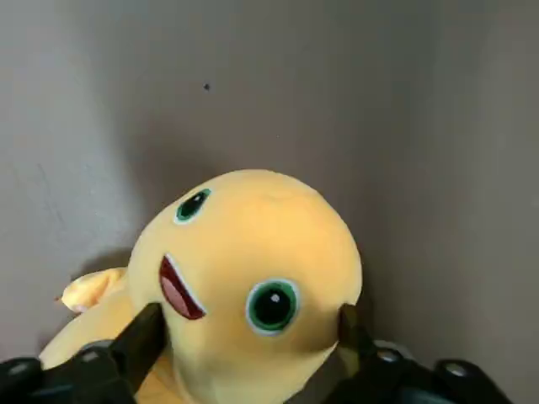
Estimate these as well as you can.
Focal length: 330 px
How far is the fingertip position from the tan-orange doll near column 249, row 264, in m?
0.046
